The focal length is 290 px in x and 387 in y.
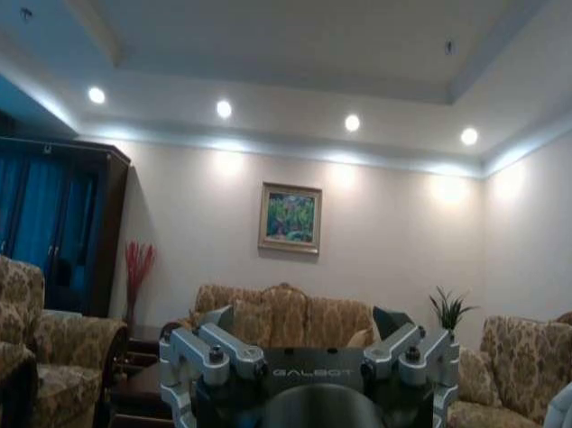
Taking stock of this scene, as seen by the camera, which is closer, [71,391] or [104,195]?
[71,391]

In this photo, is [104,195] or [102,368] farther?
[104,195]

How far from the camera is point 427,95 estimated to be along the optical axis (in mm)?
3022

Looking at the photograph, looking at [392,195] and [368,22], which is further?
[392,195]

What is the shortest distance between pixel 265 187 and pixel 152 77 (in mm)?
1618

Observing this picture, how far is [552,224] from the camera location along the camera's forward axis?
2.84 m

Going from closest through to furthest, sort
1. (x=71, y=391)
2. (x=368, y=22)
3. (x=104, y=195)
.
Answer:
1. (x=71, y=391)
2. (x=368, y=22)
3. (x=104, y=195)

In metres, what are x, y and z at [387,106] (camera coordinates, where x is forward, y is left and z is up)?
(3.195, -1.111, 0.882)

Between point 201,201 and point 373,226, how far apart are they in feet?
7.50

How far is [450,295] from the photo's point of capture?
3.73 metres

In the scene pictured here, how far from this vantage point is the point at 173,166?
3975 mm

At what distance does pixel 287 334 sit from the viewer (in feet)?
10.92

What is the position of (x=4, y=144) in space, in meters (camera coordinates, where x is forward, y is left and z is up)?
(3.510, 3.351, 0.619)

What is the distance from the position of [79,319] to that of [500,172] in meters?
4.67

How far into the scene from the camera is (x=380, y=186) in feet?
12.98

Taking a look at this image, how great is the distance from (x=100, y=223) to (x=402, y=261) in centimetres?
375.0

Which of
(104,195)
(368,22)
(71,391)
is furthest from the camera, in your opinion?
(104,195)

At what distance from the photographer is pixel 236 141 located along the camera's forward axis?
402.4cm

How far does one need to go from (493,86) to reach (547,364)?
187.7 centimetres

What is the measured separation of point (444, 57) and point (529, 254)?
1872mm

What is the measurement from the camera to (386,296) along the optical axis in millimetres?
3690

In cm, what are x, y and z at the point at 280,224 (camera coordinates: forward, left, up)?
(385.5, 7.6, -10.5)

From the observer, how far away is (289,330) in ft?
10.97
